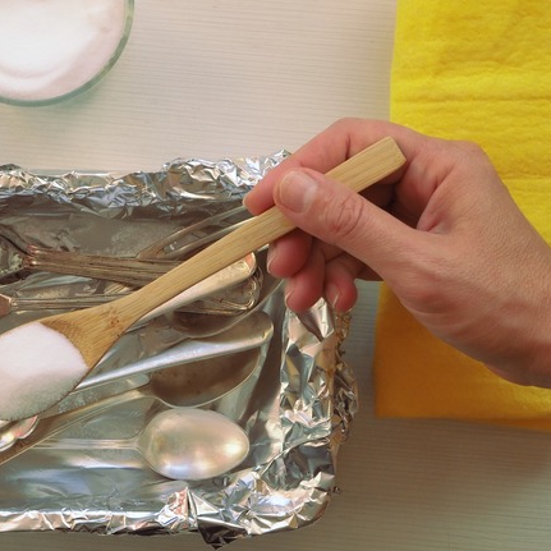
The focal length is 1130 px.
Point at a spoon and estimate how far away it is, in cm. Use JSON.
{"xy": [93, 330], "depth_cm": 52.2}
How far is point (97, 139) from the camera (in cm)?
59.1
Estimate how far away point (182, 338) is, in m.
0.57
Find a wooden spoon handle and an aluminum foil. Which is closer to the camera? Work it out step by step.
Wooden spoon handle: at (261, 230), depth ≈ 51.0 cm
Aluminum foil: at (65, 480), depth ≈ 56.5 cm
Compare the depths: 51.0 < 56.5
Closer: wooden spoon handle
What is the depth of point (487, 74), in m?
0.55
